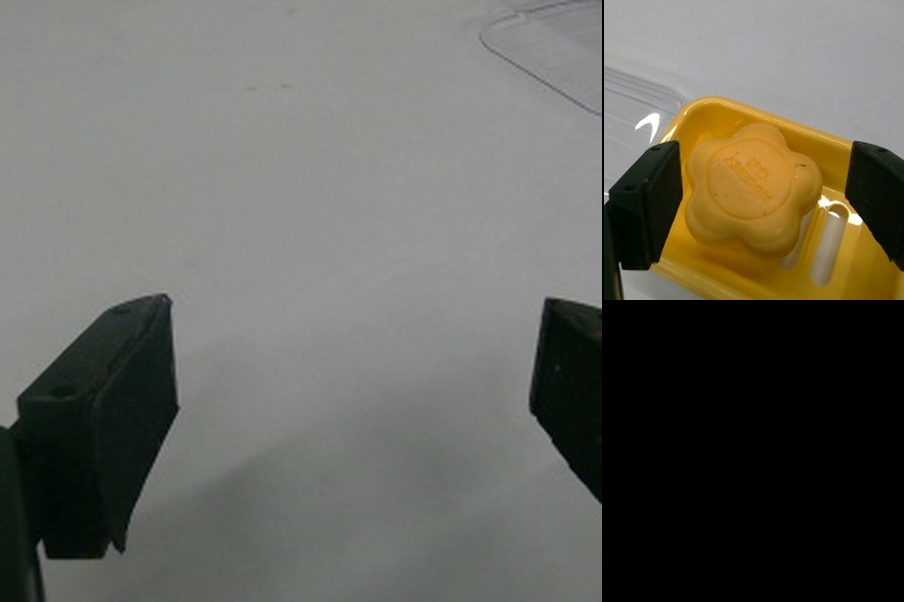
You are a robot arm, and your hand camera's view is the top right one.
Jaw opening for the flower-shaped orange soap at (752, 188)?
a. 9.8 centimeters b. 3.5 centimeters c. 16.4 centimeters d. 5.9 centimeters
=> d.
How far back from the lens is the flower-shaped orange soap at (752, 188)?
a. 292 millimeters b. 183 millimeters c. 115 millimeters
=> c.
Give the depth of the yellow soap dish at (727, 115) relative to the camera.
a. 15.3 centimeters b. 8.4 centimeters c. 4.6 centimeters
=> a.
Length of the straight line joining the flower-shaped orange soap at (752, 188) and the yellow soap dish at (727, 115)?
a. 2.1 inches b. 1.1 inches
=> a.
